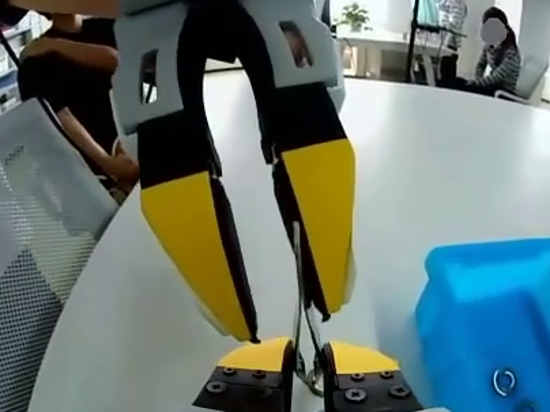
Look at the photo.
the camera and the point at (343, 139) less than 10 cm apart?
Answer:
yep
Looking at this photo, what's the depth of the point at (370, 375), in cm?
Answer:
It's about 7.6 cm away.
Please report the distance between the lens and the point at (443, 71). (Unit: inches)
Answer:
I'd estimate 72.9 in.
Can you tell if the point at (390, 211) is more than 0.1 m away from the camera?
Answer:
yep
